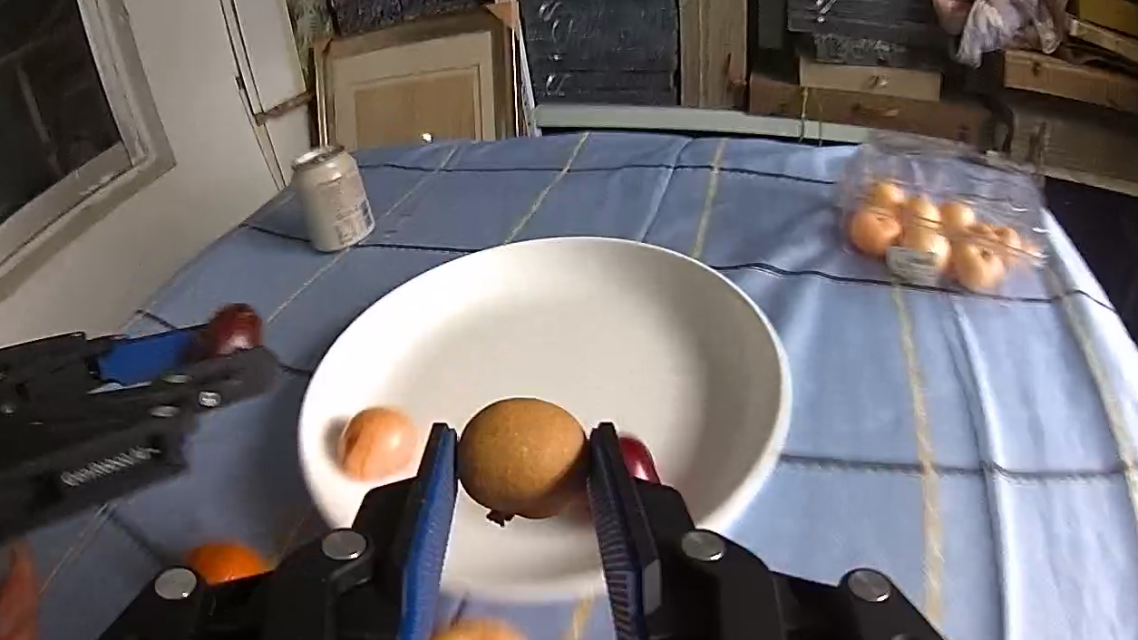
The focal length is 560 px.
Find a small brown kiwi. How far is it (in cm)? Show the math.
Position in the image: (520, 452)
Endpoints: (515, 397), (531, 518)
Size in the image = sqrt((531 - 515)^2 + (518 - 397)^2) = 122 px
True size ≈ 2.8 cm
Depth = focal length * true size / size in the image = 560 * 2.8 / 122 = 12.9 cm
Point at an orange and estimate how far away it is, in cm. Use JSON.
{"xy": [218, 563], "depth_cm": 20.1}
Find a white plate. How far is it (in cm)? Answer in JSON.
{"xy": [627, 334], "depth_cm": 34.1}
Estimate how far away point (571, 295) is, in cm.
37.3
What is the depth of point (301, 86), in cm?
152.7
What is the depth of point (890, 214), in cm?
36.1
